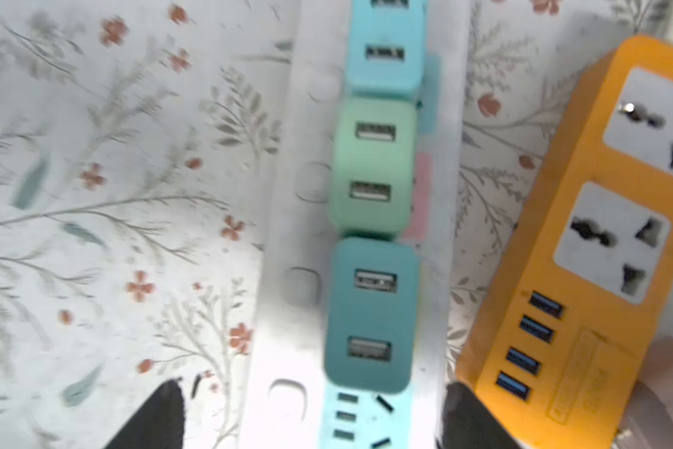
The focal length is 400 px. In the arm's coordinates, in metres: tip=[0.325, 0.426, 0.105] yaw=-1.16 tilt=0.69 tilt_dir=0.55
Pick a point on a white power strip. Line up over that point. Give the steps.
White power strip: pixel (276, 372)
Where the gripper would land: (326, 383)
Gap right in the picture ≈ -0.024 m
Gap up in the picture ≈ -0.007 m (as if seen from straight overhead; perspective puts the point's pixel above the landing spot)
Picture right, in the arm's axes = (cos(yaw), sin(yaw)) = (cos(-1.16), sin(-1.16)) = (0.399, -0.917)
Picture up, in the arm's axes = (-sin(yaw), cos(yaw)) = (0.917, 0.399)
Move = gap right × picture right + gap up × picture up = -0.024 × (0.399, -0.917) + (-0.007) × (0.917, 0.399) = (-0.016, 0.019) m
Target = tip + move = (0.325, 0.426) + (-0.016, 0.019) = (0.309, 0.445) m
Length of the move = √((-0.016)² + 0.019²) = 0.025 m
Lined up before moving (within 0.02 m)? 0.025 ≥ 0.02, so no
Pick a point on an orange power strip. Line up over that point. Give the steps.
Orange power strip: pixel (608, 230)
Where the gripper would land: (326, 383)
Gap right in the picture ≈ 0.107 m
Gap up in the picture ≈ 0.045 m
Picture right, in the arm's axes = (cos(yaw), sin(yaw)) = (cos(-1.16), sin(-1.16)) = (0.399, -0.917)
Picture up, in the arm's axes = (-sin(yaw), cos(yaw)) = (0.917, 0.399)
Move = gap right × picture right + gap up × picture up = 0.107 × (0.399, -0.917) + 0.045 × (0.917, 0.399) = (0.084, -0.080) m
Target = tip + move = (0.325, 0.426) + (0.084, -0.080) = (0.409, 0.346) m
Length of the move = √(0.084² + (-0.080)²) = 0.116 m
Lined up before moving (within 0.02 m)? 0.116 ≥ 0.02, so no
